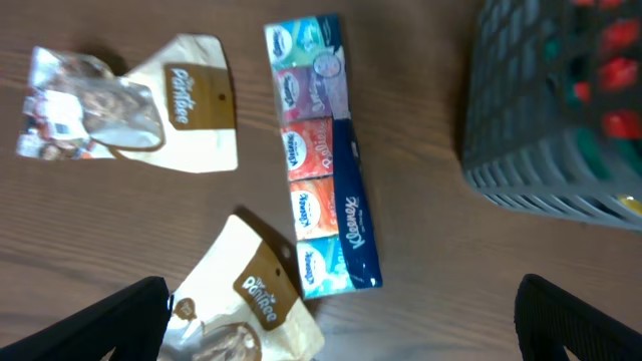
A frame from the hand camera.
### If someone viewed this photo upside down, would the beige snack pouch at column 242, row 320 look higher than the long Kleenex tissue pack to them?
yes

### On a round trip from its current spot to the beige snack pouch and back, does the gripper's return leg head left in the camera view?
no

